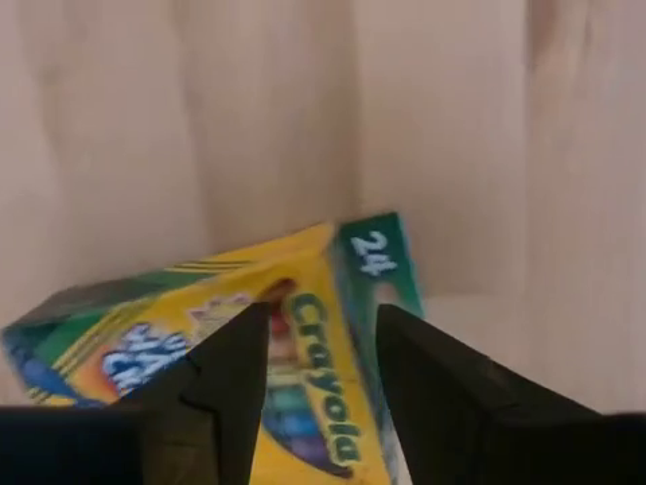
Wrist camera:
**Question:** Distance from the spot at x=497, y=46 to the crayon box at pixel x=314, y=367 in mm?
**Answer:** 94

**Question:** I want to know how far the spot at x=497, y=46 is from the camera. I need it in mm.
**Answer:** 115

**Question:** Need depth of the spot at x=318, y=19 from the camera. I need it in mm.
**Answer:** 116

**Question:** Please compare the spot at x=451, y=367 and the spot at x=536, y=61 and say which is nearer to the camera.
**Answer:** spot at x=451, y=367

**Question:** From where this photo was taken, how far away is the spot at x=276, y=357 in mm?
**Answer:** 112

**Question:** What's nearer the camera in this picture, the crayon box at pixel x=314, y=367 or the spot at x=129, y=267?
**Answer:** crayon box at pixel x=314, y=367

